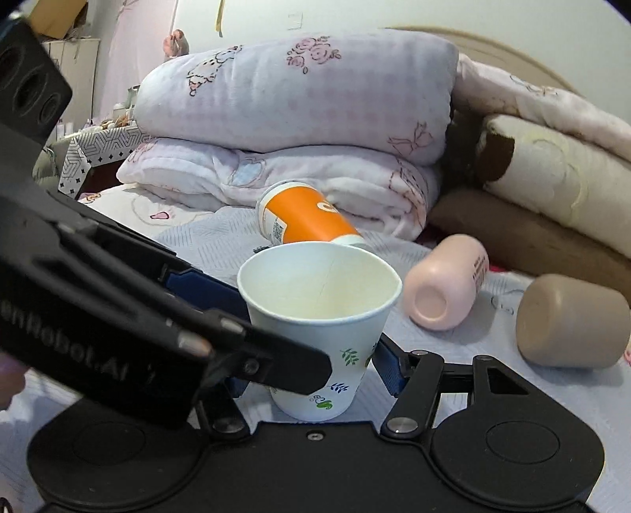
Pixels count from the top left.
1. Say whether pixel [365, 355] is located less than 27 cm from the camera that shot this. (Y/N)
Y
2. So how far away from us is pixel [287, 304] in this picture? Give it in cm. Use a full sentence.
From the lens, pixel [287, 304] is about 13.8 cm away.
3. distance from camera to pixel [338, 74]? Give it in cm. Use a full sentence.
Seen from the camera, pixel [338, 74] lies at a depth of 31.5 cm.
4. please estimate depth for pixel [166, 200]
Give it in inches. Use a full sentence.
In this image, the depth of pixel [166, 200] is roughly 20.9 in.
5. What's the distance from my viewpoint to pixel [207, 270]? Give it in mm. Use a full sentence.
The camera is separated from pixel [207, 270] by 281 mm.
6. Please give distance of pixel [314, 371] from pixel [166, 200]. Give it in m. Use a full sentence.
distance from pixel [314, 371] to pixel [166, 200] is roughly 0.557 m
